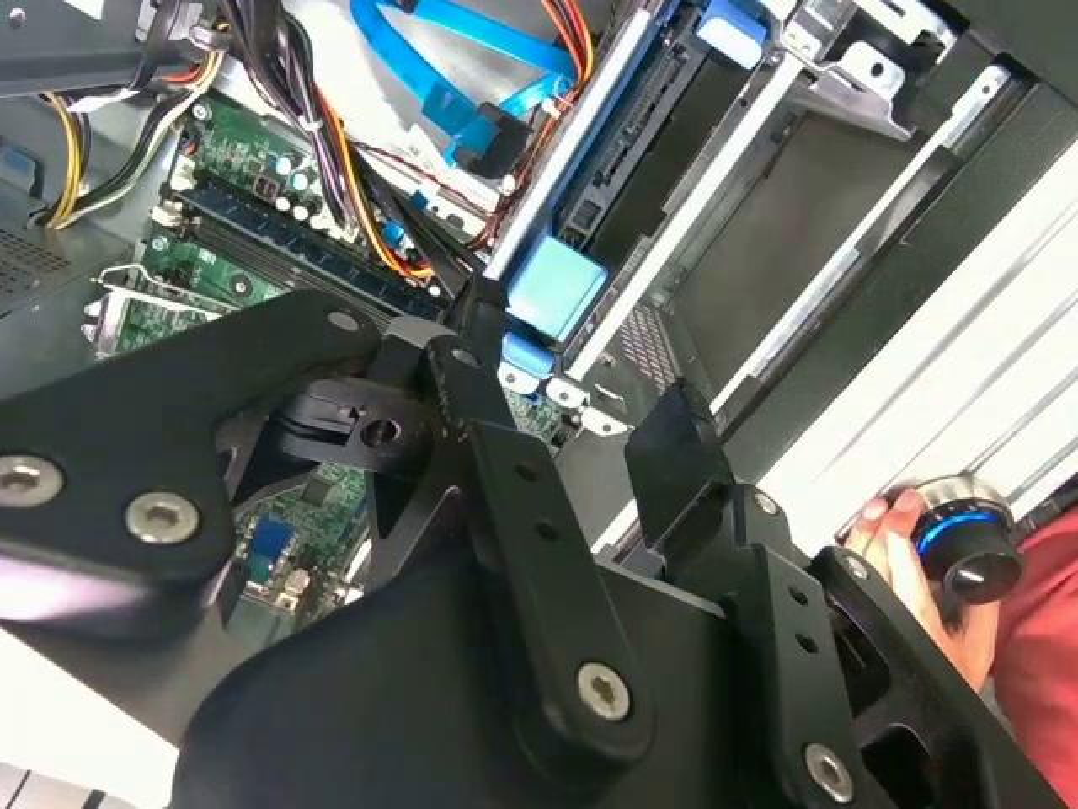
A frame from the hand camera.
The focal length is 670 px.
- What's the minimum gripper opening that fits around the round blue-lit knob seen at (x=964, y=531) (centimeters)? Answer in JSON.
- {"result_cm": 5.4}
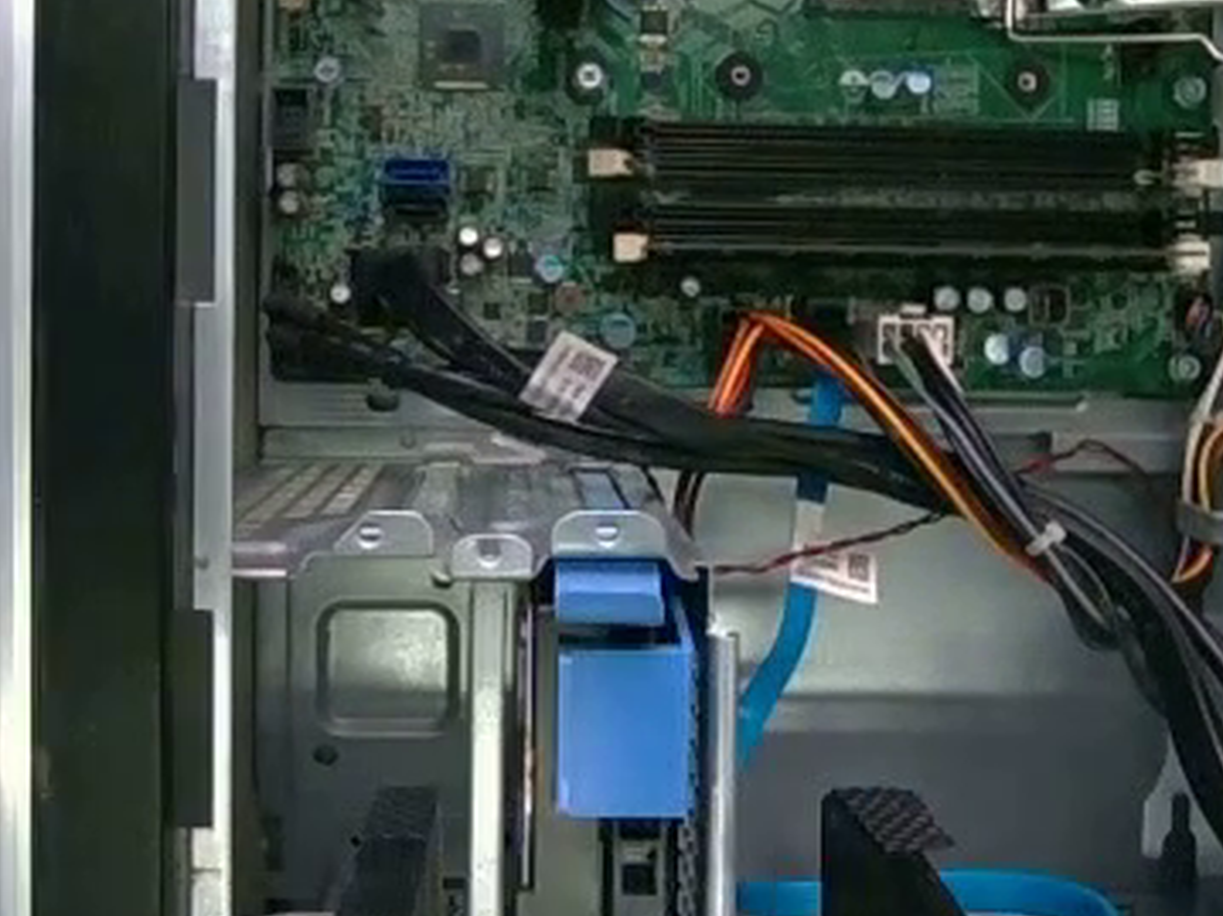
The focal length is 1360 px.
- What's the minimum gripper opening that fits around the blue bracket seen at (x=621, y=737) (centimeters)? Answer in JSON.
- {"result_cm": 2.2}
